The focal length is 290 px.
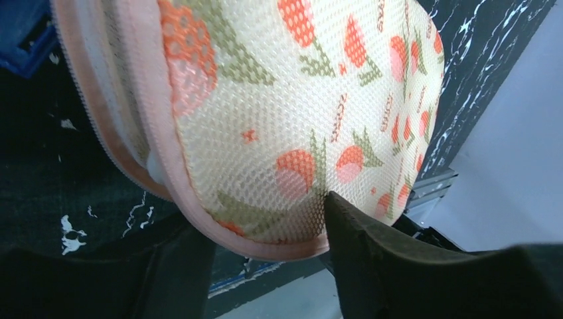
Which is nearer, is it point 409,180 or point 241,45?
point 241,45

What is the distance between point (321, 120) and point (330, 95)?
12mm

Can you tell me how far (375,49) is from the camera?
0.464 feet

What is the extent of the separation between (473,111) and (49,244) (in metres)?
0.554

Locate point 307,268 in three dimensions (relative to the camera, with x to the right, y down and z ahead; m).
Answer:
(0.041, 0.142, 0.384)

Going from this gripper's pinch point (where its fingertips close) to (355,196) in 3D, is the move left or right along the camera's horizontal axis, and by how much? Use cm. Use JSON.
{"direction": "right", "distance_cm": 4.7}

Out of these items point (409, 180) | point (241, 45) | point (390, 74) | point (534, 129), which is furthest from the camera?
point (534, 129)

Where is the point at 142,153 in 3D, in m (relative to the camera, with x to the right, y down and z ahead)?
(-0.040, -0.003, 0.086)

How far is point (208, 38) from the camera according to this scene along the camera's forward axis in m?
0.081

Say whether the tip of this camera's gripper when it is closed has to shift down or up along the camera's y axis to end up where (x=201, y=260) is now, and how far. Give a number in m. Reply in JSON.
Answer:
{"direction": "down", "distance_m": 0.020}

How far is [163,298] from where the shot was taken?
0.243 ft

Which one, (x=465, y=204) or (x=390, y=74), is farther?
(x=465, y=204)

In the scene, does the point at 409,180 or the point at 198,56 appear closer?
the point at 198,56

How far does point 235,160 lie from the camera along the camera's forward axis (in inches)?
3.84

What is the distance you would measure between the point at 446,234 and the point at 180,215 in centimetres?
69.4

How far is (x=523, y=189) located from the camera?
51.3 cm

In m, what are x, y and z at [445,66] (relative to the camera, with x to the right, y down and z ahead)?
(0.189, -0.107, 0.318)

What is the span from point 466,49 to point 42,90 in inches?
15.35

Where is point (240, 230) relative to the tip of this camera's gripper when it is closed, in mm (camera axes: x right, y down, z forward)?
(-11, 8, -42)

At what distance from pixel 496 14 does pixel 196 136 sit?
1.312 feet

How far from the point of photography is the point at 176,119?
0.265 ft

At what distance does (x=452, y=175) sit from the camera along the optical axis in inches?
23.67

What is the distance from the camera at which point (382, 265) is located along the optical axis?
0.227 feet

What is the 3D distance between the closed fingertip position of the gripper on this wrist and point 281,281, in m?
0.247

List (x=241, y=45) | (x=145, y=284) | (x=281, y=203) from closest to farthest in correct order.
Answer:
(x=145, y=284) < (x=241, y=45) < (x=281, y=203)

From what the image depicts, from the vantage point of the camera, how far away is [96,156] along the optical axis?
14.1 cm
